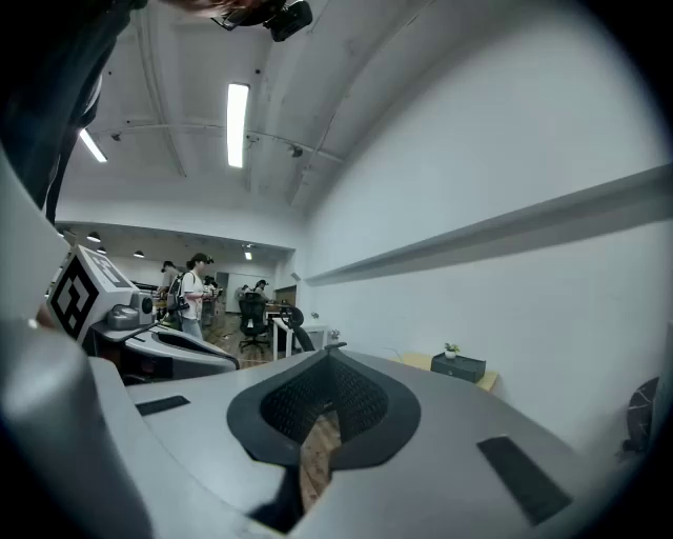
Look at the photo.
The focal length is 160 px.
Operator: Is the camera closer to the spot at x=421, y=306 than to the spot at x=312, y=145? (yes/no)
Robot: yes
Operator: Camera-to-spot at x=263, y=268 range?
Robot: around 6.11 m
Operator: the spot at x=436, y=310 further than 2 m from cam
(yes/no)
Robot: no
Operator: What's the camera depth reading for the spot at x=335, y=278?
Robot: around 2.23 m
Operator: Please tell me the depth of the spot at x=373, y=306 as seen from the camera.
Robot: around 1.48 m
Operator: Calculate the distance from the spot at x=373, y=306 to the spot at x=369, y=327.
Robot: around 0.22 m
